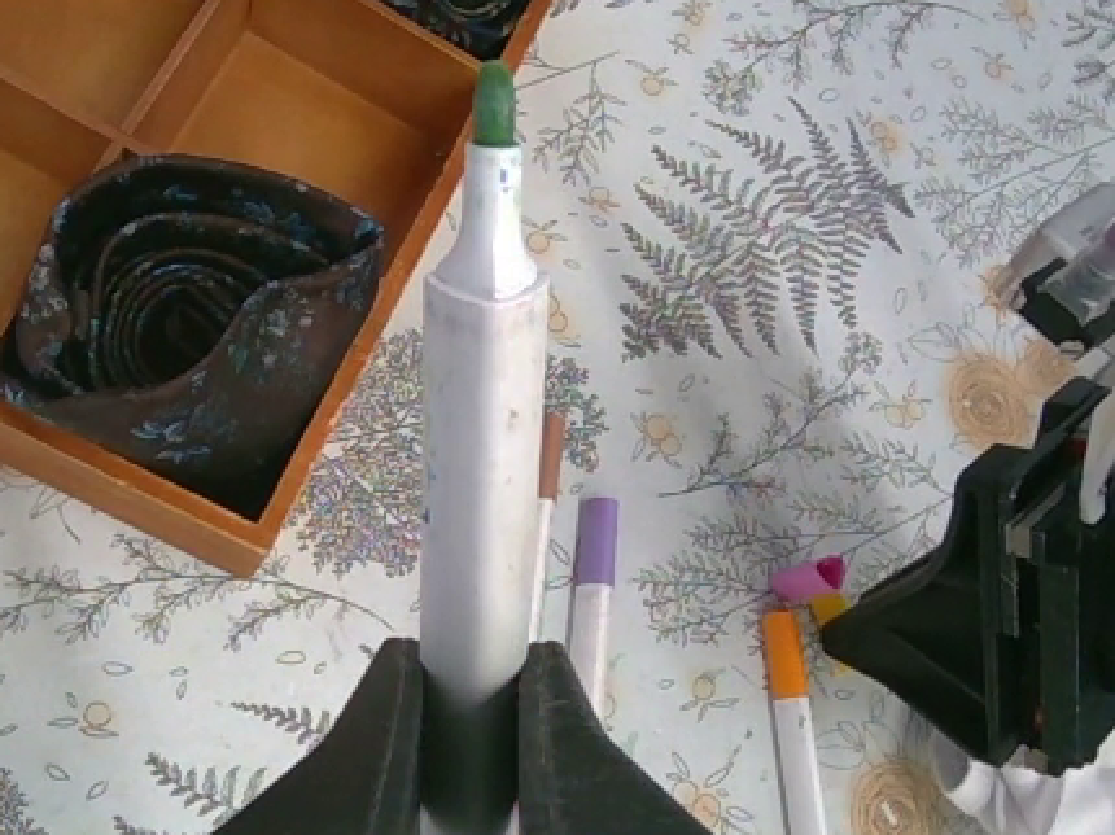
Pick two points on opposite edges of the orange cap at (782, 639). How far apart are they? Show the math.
Actual size ≈ 3.0 cm
Opposite edges: (779, 609), (788, 694)
Apparent size = √((788 - 779)² + (694 - 609)²) = 85 px
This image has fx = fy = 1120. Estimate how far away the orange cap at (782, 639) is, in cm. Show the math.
Distance from the camera = focal length · actual size / apparent size = 1120 · 3.0 / 85 = 39.5 cm
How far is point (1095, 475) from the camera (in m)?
0.29
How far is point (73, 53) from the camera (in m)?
0.36
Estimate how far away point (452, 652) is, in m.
0.12
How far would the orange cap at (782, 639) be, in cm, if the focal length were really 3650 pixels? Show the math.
Distance from the camera = focal length · actual size / apparent size = 3650 · 3.0 / 85 = 128.8 cm
